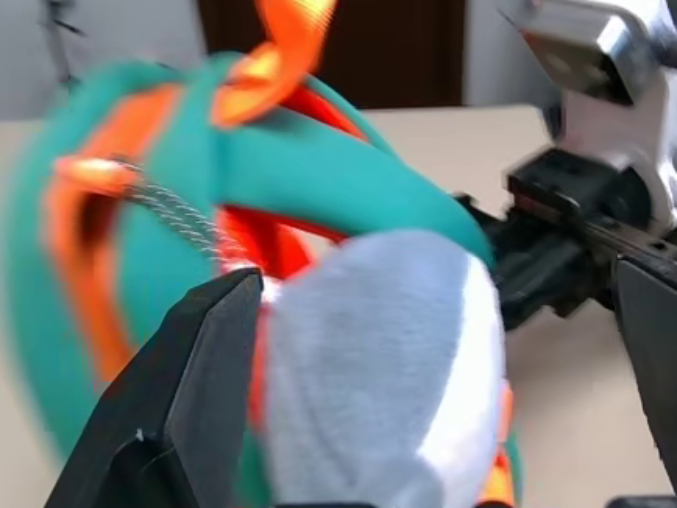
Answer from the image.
For this image, determine the depth of the spot at 119,468. Measure in metres. -> About 0.077 m.
Tell me the distance between the camera and the spot at 590,170. Measure in metres. -> About 0.254 m.
Tell me the distance between the camera and the spot at 308,19. Measure in metres. -> About 0.177 m.
Depth estimate for the spot at 105,334, please. Measure in metres. -> About 0.178 m.
Next: the spot at 649,56 or the spot at 145,368, which is closer to the camera? -> The spot at 145,368.
